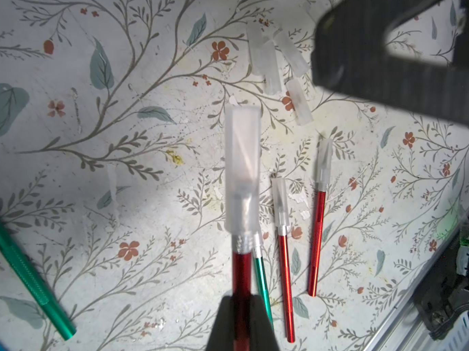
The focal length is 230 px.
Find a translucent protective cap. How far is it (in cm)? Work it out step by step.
Location: (325, 155)
Edge pixels: (321, 190), (326, 138)
Size in the image = √((326 − 321)² + (190 − 138)²) = 52 px
True size ≈ 4.7 cm
Depth = focal length × true size / size in the image = 230 × 4.7 / 52 = 20.8 cm
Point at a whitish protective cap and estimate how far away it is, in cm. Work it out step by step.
Location: (304, 116)
Edge pixels: (291, 78), (306, 123)
Size in the image = √((306 − 291)² + (123 − 78)²) = 47 px
True size ≈ 4.0 cm
Depth = focal length × true size / size in the image = 230 × 4.0 / 47 = 19.6 cm
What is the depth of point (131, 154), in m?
0.166
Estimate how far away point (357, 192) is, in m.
0.242
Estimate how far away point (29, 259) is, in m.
0.146
